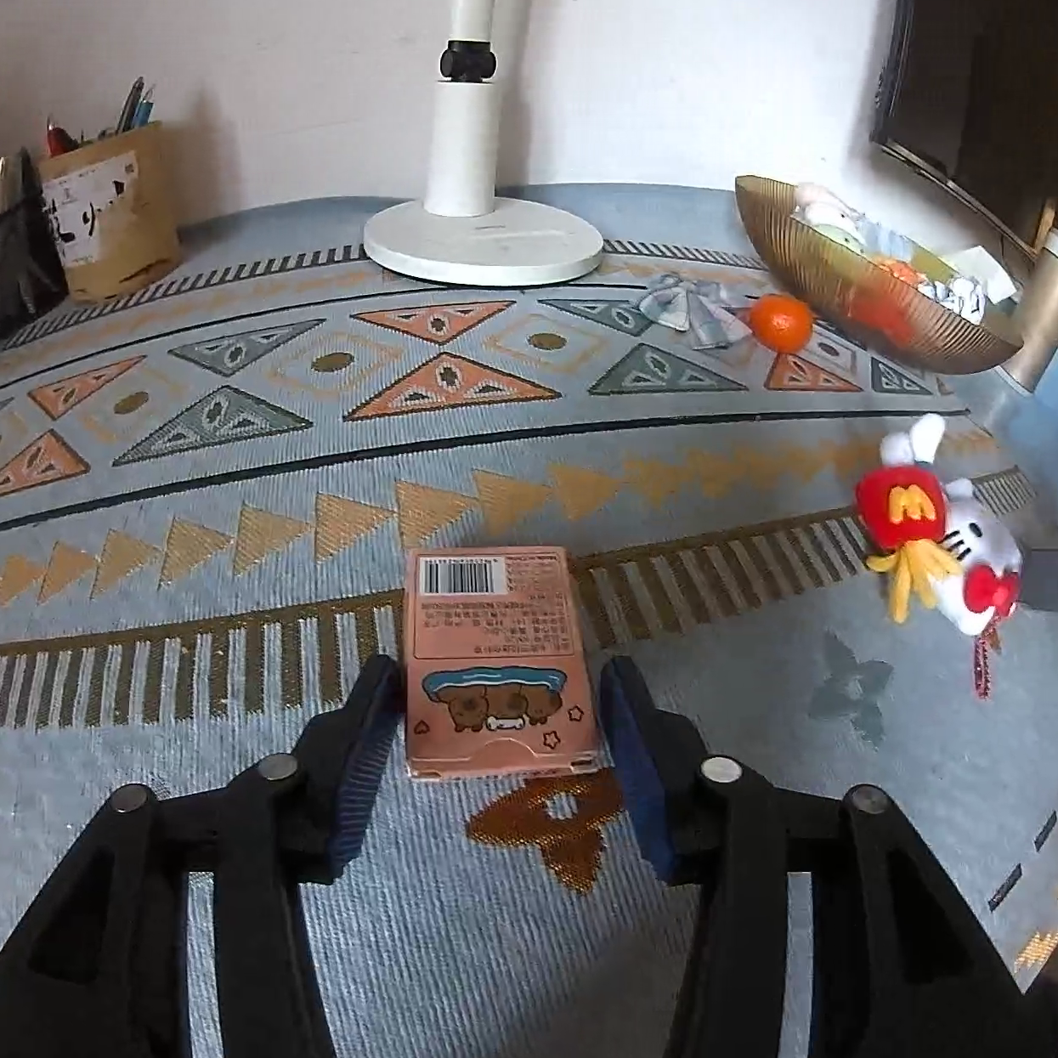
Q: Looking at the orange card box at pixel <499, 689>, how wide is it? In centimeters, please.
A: 3.9 cm
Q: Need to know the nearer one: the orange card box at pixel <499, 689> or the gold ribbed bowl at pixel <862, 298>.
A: the orange card box
